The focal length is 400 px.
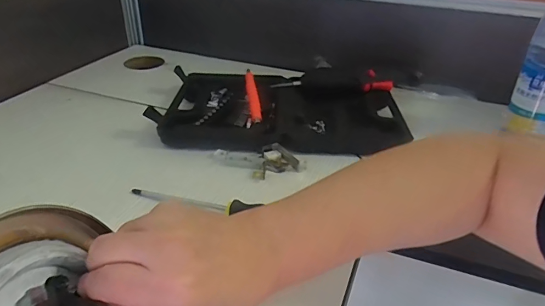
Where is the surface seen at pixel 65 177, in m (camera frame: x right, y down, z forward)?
(-0.264, 0.032, 0.519)

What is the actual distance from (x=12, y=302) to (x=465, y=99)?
684 mm

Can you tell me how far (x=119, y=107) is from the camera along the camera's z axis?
0.650m

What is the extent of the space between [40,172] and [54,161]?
0.022 m

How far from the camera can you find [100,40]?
0.839 meters

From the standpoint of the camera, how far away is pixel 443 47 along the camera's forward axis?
685 millimetres

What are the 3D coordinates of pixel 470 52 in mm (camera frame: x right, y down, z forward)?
(331, -167, 675)

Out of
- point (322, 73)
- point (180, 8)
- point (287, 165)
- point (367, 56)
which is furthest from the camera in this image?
point (180, 8)

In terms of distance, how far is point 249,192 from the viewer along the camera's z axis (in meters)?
0.479

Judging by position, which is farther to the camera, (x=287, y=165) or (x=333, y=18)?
(x=333, y=18)

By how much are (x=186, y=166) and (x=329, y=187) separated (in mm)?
271

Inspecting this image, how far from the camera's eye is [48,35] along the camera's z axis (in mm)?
742

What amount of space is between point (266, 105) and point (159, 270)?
441 mm

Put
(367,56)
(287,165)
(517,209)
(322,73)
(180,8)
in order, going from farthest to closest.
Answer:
(180,8) > (367,56) > (322,73) > (287,165) > (517,209)

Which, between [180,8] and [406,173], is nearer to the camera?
[406,173]

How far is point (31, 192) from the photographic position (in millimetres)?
499

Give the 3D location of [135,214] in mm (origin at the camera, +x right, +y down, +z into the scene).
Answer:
(-149, 67, 441)

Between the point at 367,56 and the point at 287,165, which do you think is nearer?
the point at 287,165

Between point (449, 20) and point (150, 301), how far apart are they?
0.638m

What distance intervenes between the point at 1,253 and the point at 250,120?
0.407 m

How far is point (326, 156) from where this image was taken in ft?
1.755

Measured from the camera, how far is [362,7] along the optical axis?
2.281ft

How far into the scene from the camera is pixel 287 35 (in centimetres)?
80.2
